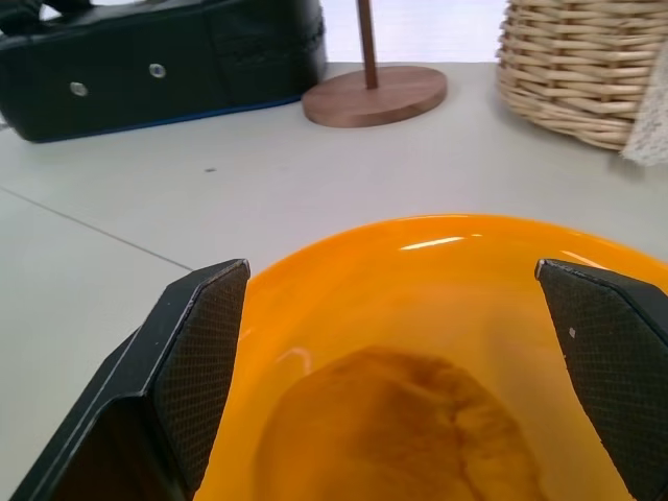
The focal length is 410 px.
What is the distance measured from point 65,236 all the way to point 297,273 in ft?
0.668

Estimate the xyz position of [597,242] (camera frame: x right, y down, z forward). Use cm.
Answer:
(10.6, -0.3, 16.2)

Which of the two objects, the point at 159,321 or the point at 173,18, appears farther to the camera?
the point at 173,18

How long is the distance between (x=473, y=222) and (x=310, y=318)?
85 mm

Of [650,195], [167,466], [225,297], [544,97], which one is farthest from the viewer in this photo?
[544,97]

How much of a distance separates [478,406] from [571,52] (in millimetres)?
228

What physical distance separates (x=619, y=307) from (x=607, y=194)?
7.36 inches

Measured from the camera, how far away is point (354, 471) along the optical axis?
0.375ft

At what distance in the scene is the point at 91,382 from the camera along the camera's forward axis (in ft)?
0.196

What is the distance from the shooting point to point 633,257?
0.499 ft

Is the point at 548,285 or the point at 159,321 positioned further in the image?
the point at 548,285

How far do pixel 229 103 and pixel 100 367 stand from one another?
42.6 cm

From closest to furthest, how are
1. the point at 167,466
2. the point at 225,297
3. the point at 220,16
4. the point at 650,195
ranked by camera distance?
the point at 167,466 < the point at 225,297 < the point at 650,195 < the point at 220,16

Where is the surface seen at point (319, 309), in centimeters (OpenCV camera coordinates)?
(-0.4, 2.5, 17.6)

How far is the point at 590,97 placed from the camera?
0.817 feet

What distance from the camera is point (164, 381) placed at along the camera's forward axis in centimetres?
6.0

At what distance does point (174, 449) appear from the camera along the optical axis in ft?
0.204

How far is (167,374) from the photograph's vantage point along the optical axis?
6.1 cm

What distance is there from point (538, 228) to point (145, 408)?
0.553 ft

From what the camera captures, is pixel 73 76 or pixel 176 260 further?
pixel 73 76

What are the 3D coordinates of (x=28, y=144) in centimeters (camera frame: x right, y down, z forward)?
(-35.4, -12.5, 48.1)

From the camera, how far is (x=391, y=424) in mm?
123

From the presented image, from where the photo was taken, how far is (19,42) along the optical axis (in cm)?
40.9
